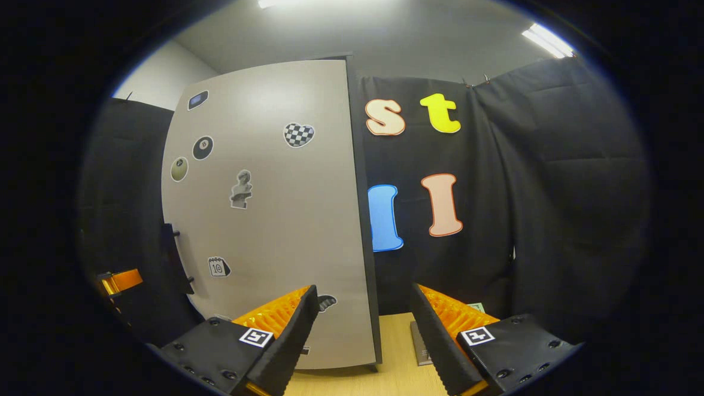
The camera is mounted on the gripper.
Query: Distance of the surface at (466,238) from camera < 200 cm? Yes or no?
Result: Yes
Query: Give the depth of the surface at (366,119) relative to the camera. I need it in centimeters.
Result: The depth is 85.3 cm.
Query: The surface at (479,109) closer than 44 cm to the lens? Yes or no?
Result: No
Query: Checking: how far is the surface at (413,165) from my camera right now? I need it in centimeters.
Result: The surface at (413,165) sits about 84.3 cm away.
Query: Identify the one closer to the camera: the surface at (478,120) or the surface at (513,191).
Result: The surface at (513,191) is in front.
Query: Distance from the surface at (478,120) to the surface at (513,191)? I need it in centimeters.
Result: Somewhere around 49.1 cm.
